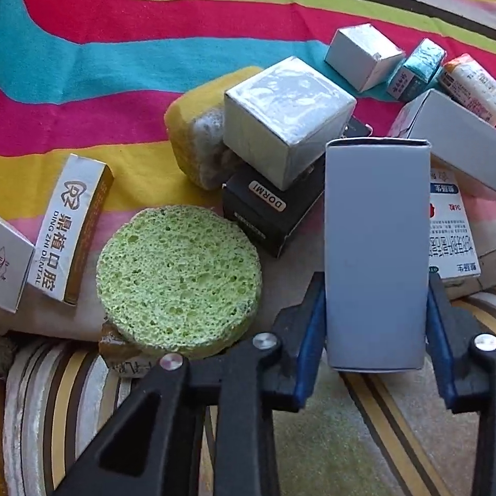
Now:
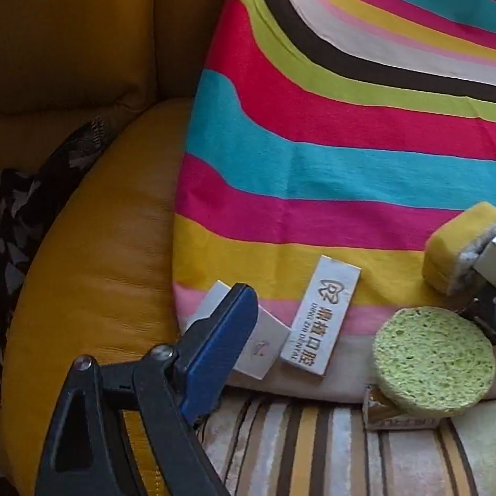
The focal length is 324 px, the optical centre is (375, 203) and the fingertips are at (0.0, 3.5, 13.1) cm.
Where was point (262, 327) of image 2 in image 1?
out of view
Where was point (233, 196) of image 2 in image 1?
[10, 108]
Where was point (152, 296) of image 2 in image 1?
out of view
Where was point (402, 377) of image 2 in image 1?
[122, 298]
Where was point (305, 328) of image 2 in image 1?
[47, 243]
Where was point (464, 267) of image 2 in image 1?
[208, 143]
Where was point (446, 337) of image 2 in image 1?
[192, 243]
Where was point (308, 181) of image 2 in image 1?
[83, 80]
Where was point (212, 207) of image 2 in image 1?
out of view
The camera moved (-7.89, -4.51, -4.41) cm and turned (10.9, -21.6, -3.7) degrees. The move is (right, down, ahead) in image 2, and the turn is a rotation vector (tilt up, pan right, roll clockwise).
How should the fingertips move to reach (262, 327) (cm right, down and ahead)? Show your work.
Match in image 1: out of view, so can't triangulate
Estimated depth ≈ 17.6 cm
Right of the camera ≈ -6.8 cm
Down from the camera ≈ 7.4 cm
Offset = (right, down, depth) − fingertips = (-6.8, 7.4, 17.6) − (0.0, 3.5, 13.1) = (-6.8, 3.9, 4.5) cm
Would the fingertips close on that exact spot? no
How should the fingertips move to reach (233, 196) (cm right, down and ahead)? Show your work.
Match in image 1: (10, 108)
Lens distortion: too large to triangulate
Estimated depth ≈ 24.3 cm
Right of the camera ≈ -11.4 cm
Down from the camera ≈ -0.6 cm
Offset = (right, down, depth) − fingertips = (-11.4, -0.6, 24.3) − (0.0, 3.5, 13.1) = (-11.4, -4.1, 11.2) cm
Would the fingertips close on that exact spot? no
